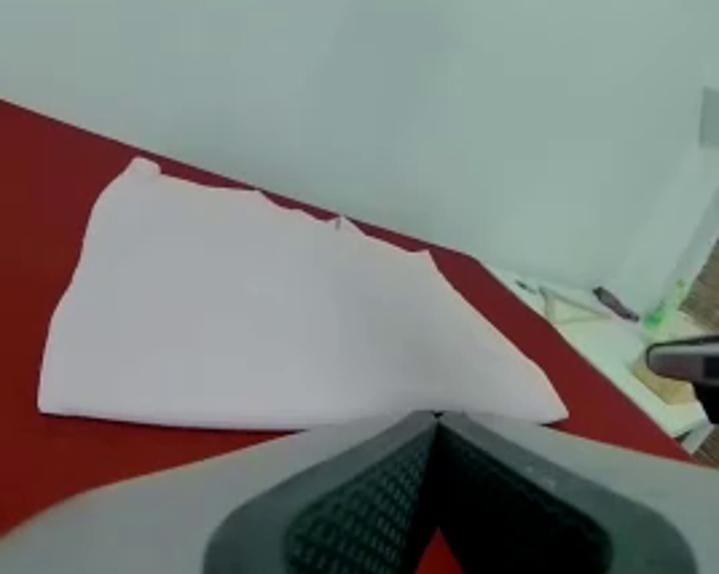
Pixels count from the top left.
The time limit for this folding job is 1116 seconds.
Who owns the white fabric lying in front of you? Can't tell from the photo.
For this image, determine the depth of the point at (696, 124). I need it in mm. It's 1082 mm away.
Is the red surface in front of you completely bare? No, it isn't.
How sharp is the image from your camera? The image is rather soft and blurry, with little fine detail.
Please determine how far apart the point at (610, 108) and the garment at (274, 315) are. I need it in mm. roughly 1077 mm
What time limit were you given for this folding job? The time limit is 1116 seconds.
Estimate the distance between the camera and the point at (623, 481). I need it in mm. Estimated at 67 mm.
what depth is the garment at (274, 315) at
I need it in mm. The depth is 418 mm.
